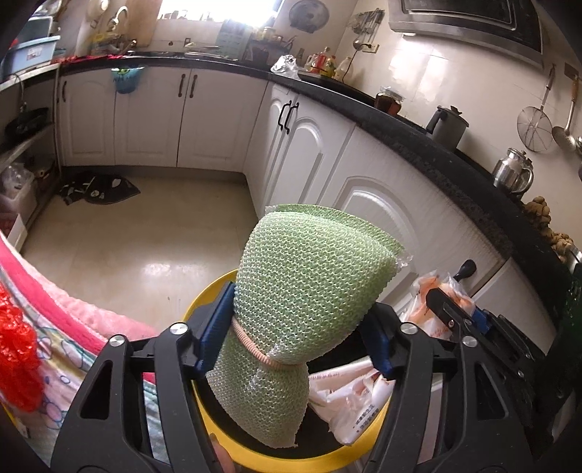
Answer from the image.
Tell me how far into the scene the spot at (119, 217) sits, measured from the camera. Give it in centimetres. Roughly is fine. Say it as you would aloud. Answer: Eighty-eight centimetres
Depth estimate for the spot at (242, 356), please. Give it in centimetres. Roughly is fine. Say it as you would aloud. Answer: Nine centimetres
In this picture, how far from the camera is the spot at (387, 354), in centimetres? Roughly is fine. Say it as you would aloud. Answer: Seven centimetres
The spot at (169, 126) or the spot at (223, 136): which one is nearer the camera? Answer: The spot at (169, 126)
Depth to the spot at (284, 162), please. Give it in centimetres. Roughly is fine. Say it as you would aloud. Answer: Eighty centimetres
Estimate the distance between the camera and the spot at (321, 218). Give it in centimetres. Roughly is fine. Say it as you would aloud. Answer: Eleven centimetres
what is distance between the spot at (242, 356) and the spot at (169, 126)
Give it in centimetres. Roughly is fine. Say it as you would aloud. Answer: One hundred twenty-seven centimetres
